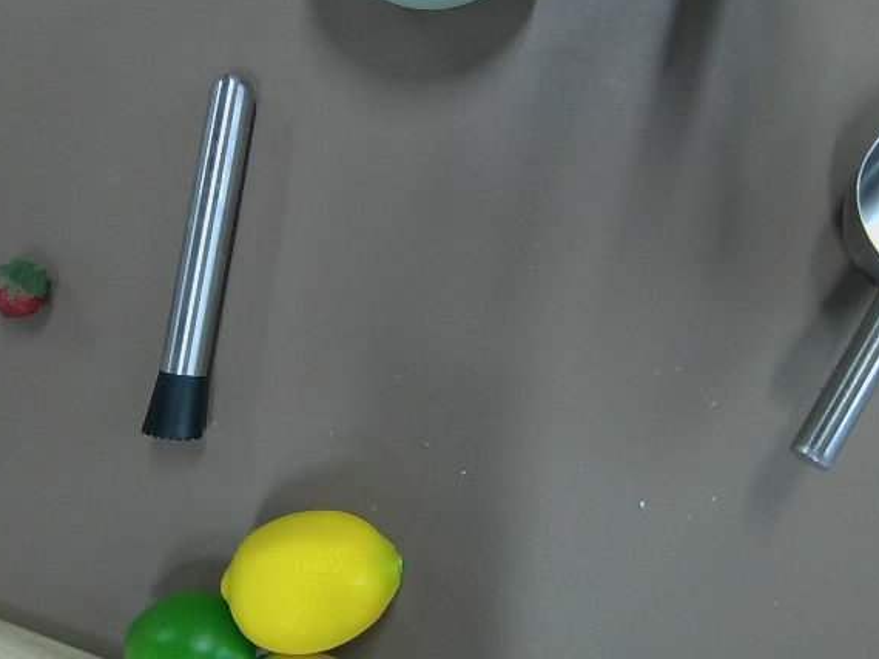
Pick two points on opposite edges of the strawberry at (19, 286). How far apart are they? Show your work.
Real span: about 3.4 cm
Edges: (19, 258), (19, 317)
Span in pixels = 317 - 258 = 59 px
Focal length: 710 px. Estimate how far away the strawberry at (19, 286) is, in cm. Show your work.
Distance from the camera = focal length * real span / span in pixels = 710 * 3.4 / 59 = 40.9 cm
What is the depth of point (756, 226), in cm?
38.4
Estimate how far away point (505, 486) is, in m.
0.390
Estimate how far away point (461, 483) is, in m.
0.392
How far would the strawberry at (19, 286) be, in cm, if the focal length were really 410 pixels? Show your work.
Distance from the camera = focal length * real span / span in pixels = 410 * 3.4 / 59 = 23.6 cm
